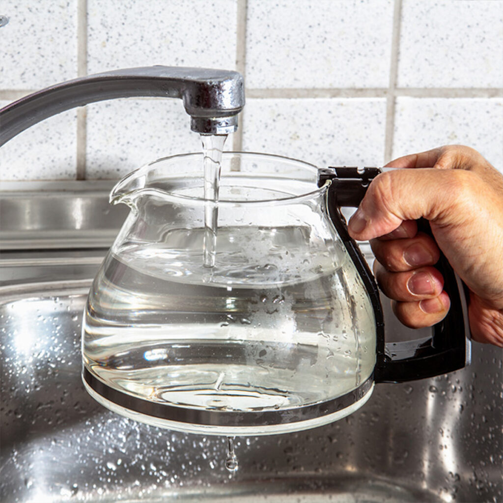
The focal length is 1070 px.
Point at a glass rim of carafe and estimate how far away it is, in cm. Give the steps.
Position in the image: (221, 202)
Opposite edges: (112, 188), (330, 182)
Span in pixels = sqrt((330 - 112)^2 + (188 - 182)^2) = 218 px
True span ≈ 10.5 cm
Distance from the camera = focal length * true span / span in pixels = 1070 * 10.5 / 218 = 51.5 cm
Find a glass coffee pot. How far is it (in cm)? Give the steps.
Position in the image: (245, 303)
Opposite edges: (95, 285), (465, 327)
Span in pixels = sqrt((465 - 95)^2 + (327 - 285)^2) = 372 px
True span ≈ 18.2 cm
Distance from the camera = focal length * true span / span in pixels = 1070 * 18.2 / 372 = 52.3 cm
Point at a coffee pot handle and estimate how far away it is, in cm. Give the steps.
Position in the image: (443, 333)
Opposite edges: (333, 168), (442, 374)
Span in pixels = sqrt((442 - 333)^2 + (374 - 168)^2) = 233 px
True span ≈ 12.0 cm
Distance from the camera = focal length * true span / span in pixels = 1070 * 12.0 / 233 = 55.1 cm
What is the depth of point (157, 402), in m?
0.50
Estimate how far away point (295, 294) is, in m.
0.51
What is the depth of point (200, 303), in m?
0.50
